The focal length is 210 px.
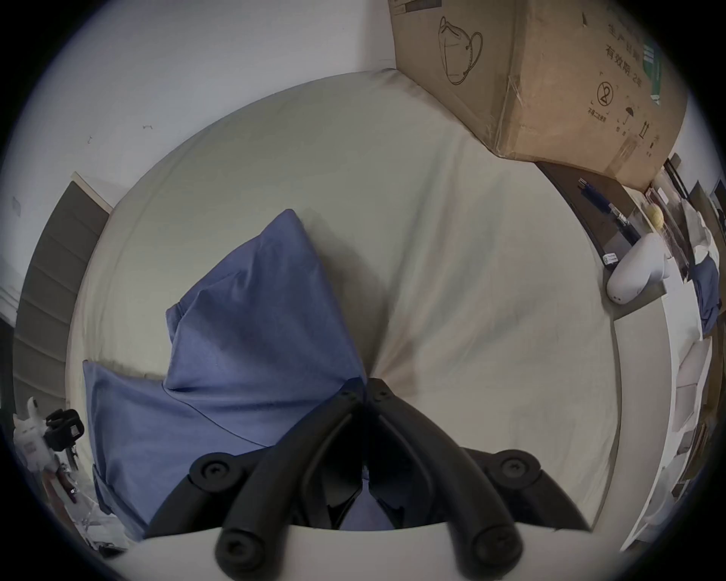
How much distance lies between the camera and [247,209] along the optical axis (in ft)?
0.672

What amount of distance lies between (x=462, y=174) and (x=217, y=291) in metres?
0.252

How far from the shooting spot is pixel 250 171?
239 mm

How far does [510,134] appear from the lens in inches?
6.61

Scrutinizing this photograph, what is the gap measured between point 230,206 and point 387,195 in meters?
0.184

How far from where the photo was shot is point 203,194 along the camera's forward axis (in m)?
0.244

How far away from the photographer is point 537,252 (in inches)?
5.53

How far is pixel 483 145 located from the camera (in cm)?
21.0

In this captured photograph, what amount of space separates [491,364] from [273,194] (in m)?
0.250

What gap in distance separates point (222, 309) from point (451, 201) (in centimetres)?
20.9

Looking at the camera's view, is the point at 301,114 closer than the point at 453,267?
No

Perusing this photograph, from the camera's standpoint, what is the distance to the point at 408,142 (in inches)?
8.49

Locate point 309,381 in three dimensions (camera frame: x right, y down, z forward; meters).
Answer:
(-0.032, 0.054, 0.120)

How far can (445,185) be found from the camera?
0.581ft

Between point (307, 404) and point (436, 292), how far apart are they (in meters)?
0.110

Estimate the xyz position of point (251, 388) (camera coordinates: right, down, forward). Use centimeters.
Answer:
(-7.4, 6.5, 12.2)

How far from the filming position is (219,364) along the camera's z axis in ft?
0.411

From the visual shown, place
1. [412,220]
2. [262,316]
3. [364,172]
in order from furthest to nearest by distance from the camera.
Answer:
[364,172] → [412,220] → [262,316]

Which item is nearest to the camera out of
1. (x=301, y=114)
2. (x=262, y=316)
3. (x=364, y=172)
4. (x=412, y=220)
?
(x=262, y=316)

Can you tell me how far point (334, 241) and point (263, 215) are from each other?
9.0 centimetres

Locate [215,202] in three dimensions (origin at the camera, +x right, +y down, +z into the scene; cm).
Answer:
(-19.5, -11.7, 22.7)

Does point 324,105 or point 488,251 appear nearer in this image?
point 488,251

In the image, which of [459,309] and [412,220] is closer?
[459,309]
